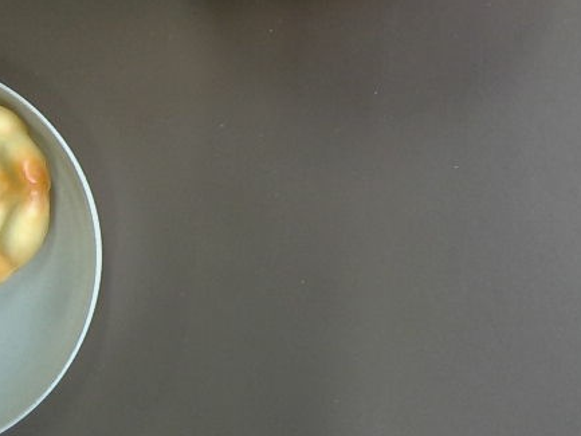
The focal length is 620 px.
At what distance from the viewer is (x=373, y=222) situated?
1.065 ft

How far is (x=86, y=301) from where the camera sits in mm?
331

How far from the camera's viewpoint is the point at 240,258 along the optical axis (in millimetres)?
331

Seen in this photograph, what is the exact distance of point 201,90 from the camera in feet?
1.098

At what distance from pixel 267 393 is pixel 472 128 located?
17.6 cm

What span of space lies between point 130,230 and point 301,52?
0.132 metres

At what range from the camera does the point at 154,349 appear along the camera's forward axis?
1.100ft

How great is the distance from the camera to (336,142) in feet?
1.073

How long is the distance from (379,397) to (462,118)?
0.500 feet

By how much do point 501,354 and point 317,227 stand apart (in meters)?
0.116

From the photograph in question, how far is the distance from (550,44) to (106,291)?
26.9cm

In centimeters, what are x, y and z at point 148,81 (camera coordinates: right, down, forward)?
(-7.7, -7.4, 33.8)

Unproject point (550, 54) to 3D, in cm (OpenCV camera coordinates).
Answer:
(13.6, -8.6, 31.8)

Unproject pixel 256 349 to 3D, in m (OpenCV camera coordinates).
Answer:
(-0.018, 0.069, 0.329)

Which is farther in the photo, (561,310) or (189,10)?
(189,10)

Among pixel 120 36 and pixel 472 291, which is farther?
pixel 120 36

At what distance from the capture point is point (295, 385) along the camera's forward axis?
12.87 inches

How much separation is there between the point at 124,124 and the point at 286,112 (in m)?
0.088

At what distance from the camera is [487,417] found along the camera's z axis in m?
0.317

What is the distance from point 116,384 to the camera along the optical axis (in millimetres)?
337
